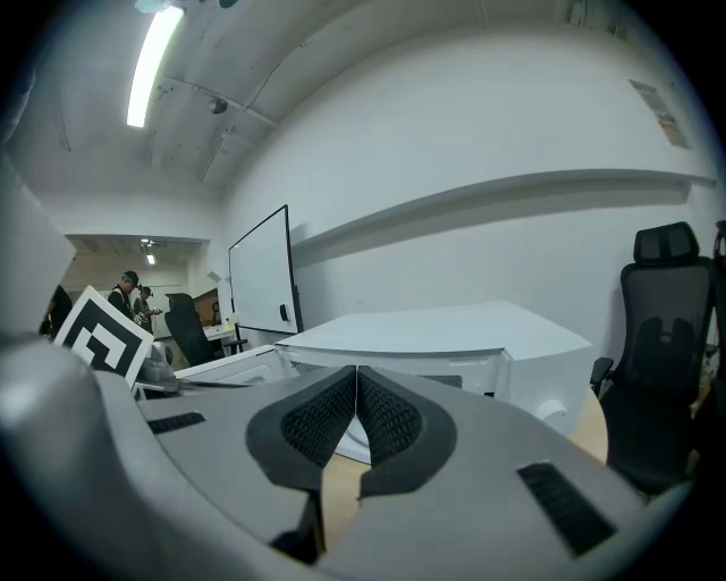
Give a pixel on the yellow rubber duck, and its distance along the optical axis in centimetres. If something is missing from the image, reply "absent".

absent

How much is the distance from the point at <339, 262> to the point at <237, 322>? Use a full sentence.

The segment joining the point at <339, 262> and the point at <237, 322> has a length of 137.4 cm.

What's the distance from my viewpoint to the microwave at <454, 335>? Use a full sentence. If something is missing from the image, reply "absent".

The photo places the microwave at <454, 335> at a depth of 20.8 cm.

distance camera the point at <379, 431>
Use a full sentence.

The point at <379, 431> has a depth from the camera of 7.7 cm.

